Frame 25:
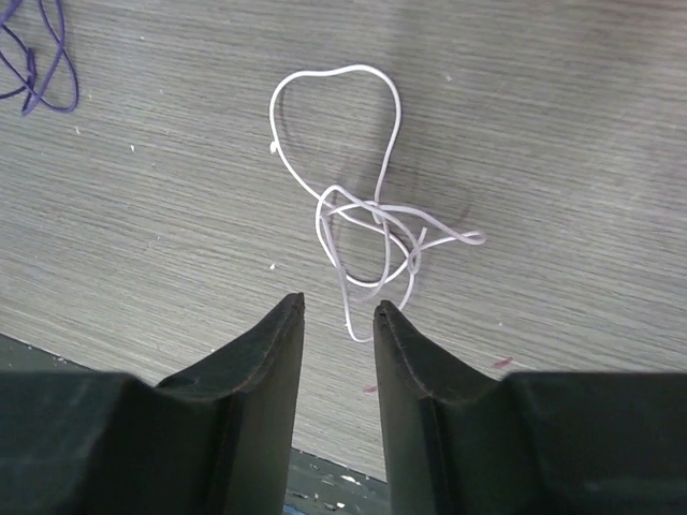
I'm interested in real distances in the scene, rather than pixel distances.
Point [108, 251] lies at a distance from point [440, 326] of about 197 mm.
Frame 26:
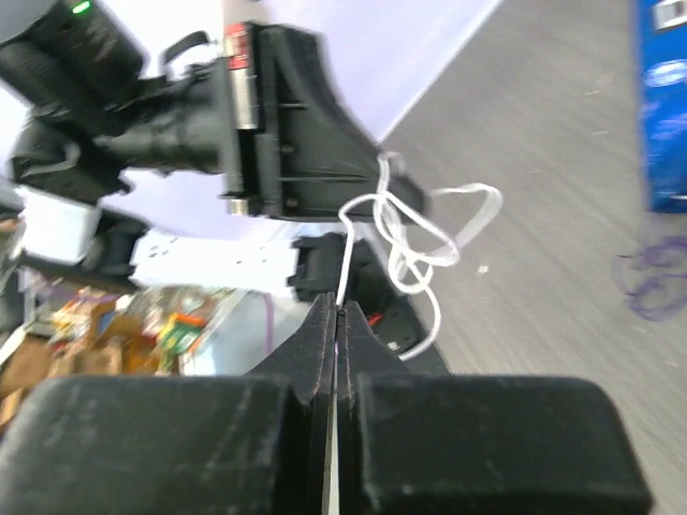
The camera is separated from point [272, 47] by 206 mm.
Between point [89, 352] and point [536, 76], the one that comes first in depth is point [536, 76].
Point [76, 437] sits 32 mm from the camera.
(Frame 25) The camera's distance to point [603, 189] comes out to 161 mm.
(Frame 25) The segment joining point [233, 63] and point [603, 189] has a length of 161 mm.
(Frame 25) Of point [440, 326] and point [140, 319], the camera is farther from point [140, 319].
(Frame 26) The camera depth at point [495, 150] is 529 mm.
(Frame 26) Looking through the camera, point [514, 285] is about 453 mm away.
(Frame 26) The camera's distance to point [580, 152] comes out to 447 mm.
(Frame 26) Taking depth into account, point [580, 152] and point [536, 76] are 137 mm apart.
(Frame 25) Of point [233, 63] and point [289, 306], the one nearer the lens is point [289, 306].
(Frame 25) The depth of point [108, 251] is 250 mm.
